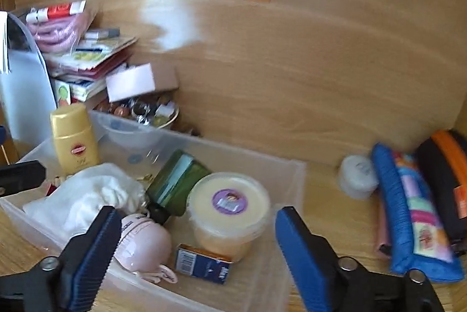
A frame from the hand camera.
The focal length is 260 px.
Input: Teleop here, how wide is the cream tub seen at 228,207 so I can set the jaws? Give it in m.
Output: 0.066 metres
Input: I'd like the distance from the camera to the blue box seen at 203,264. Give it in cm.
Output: 20.3 centimetres
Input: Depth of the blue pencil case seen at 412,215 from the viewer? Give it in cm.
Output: 19.6 centimetres
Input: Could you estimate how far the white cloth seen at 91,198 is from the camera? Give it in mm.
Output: 179 millimetres
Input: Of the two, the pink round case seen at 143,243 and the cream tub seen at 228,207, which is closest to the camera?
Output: the pink round case
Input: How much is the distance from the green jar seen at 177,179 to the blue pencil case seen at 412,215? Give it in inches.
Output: 9.7 inches
